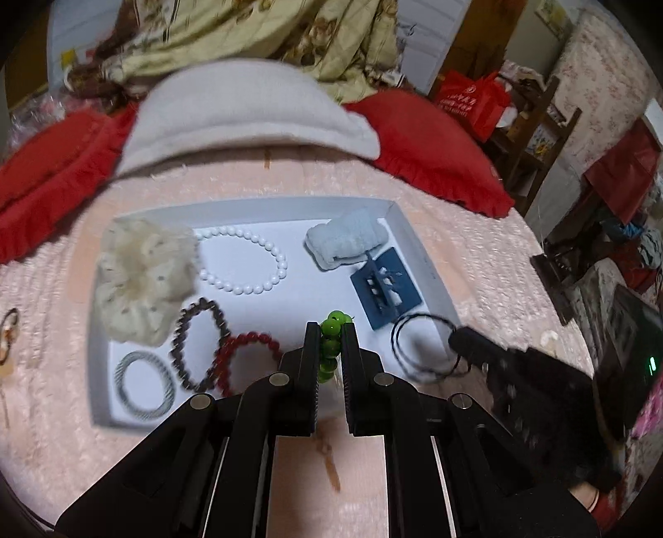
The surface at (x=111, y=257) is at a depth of 0.167m.
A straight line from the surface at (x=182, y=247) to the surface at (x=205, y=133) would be 0.182m long.
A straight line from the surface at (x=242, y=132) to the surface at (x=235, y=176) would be 0.061m long.
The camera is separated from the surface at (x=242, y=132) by 0.284m.
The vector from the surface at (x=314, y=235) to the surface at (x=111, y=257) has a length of 0.196m.
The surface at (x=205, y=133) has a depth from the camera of 0.269m.
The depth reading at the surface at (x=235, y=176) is 0.309m.
